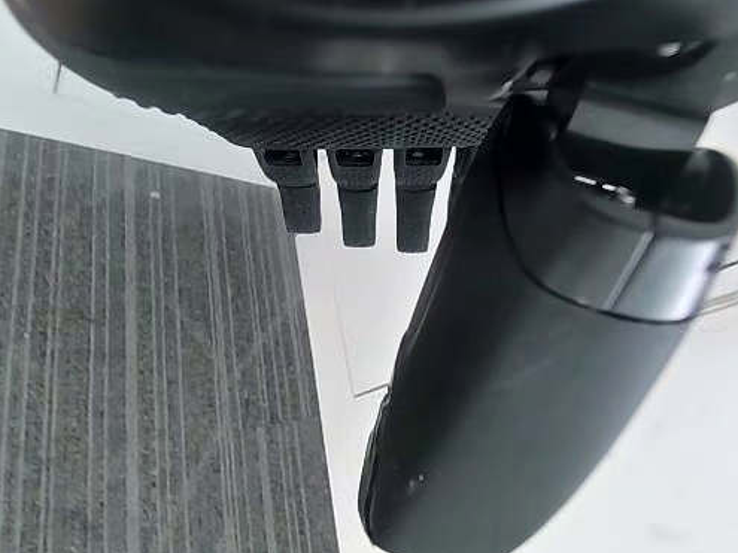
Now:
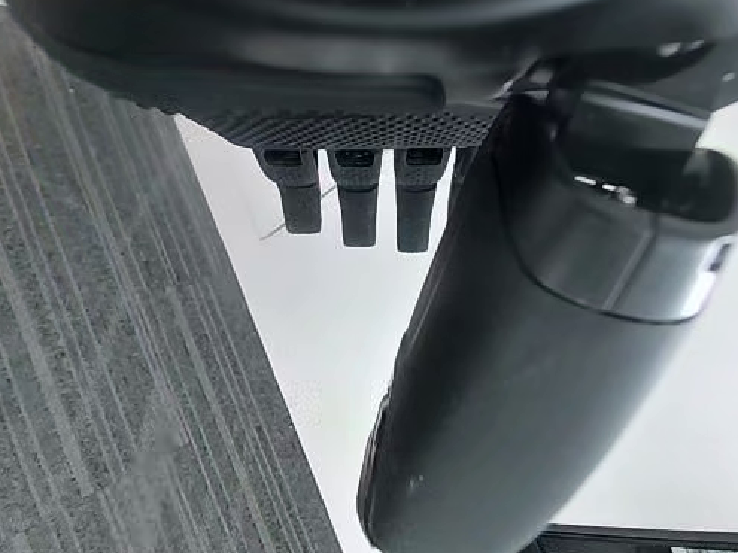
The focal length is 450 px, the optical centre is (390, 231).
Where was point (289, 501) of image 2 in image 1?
out of view
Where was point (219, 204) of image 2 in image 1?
[317, 351]
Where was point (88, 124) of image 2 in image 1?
[227, 266]
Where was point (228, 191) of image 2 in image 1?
[329, 341]
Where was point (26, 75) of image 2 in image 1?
[191, 221]
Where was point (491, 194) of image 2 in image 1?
on the gripper
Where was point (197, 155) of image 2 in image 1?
[306, 301]
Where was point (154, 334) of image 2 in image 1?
[235, 480]
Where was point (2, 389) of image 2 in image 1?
[96, 517]
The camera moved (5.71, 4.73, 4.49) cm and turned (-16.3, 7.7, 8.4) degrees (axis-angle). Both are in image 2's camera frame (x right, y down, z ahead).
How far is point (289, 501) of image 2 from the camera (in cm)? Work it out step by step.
Same point in image 1: out of view, so can't triangulate
Estimated depth ≈ 61.3 cm
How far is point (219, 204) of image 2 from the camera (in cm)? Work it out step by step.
Same point in image 1: (317, 351)
Lens distortion: small
Corrected for the turn = (317, 351) rotated by (16.3, -7.7, -8.4) degrees = (266, 236)
Parallax in x = 266 - 219 = 47 px
Pixels from centre = 266 - 390 = -124 px
Depth = (focal length * move right - pixels from centre * move ahead) / parallax = (450 * 5.71 - (-124) * 4.49) / 47 = (2569.5 - (-556.76)) / 47 = 3126.26 / 47 = 66.5 cm
